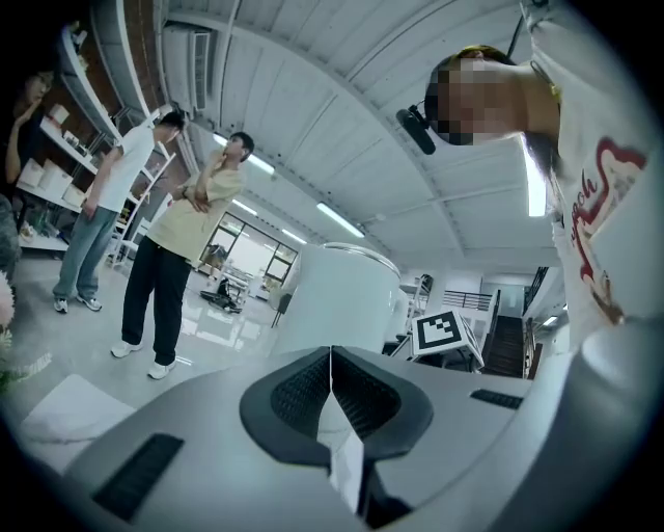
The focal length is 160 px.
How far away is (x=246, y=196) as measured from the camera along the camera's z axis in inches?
159.60

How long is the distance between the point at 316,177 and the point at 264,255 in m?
3.436

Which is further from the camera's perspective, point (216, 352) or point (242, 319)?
point (242, 319)

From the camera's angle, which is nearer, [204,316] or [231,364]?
[231,364]

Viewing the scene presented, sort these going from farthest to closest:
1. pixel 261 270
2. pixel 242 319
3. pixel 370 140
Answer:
pixel 261 270 > pixel 242 319 > pixel 370 140

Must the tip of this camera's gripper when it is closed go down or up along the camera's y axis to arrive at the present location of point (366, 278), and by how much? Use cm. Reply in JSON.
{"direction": "up", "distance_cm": 4.1}

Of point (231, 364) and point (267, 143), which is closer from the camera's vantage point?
point (231, 364)

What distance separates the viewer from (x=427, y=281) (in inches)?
117.98

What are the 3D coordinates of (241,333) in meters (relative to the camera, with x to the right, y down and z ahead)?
(-1.427, 1.025, 2.183)

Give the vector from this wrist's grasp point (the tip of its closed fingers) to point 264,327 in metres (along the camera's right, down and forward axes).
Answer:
(-1.387, 1.165, 2.845)

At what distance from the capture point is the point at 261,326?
293.2 centimetres

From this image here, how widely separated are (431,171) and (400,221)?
52.95 inches

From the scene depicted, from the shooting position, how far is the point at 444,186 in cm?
179.6

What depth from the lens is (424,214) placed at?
2.507 m

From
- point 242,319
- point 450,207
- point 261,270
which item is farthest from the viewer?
point 261,270

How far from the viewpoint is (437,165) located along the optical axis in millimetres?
1575

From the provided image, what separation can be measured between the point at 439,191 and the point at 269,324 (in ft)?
13.446

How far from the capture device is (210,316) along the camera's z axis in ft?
6.985

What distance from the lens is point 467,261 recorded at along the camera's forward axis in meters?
2.626

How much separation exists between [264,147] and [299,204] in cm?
168.9

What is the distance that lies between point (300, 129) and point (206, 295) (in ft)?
11.102

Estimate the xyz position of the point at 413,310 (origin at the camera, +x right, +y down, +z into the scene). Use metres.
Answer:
(1.537, 0.787, 2.703)

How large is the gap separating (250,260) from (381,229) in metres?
4.248

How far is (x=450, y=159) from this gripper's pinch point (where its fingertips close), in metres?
2.376

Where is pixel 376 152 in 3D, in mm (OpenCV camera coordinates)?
(608, -1585, 1816)

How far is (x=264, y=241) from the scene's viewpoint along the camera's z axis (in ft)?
16.736

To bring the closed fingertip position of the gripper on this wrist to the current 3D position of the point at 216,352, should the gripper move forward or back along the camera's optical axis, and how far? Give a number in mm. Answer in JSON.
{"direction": "forward", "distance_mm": 1279}
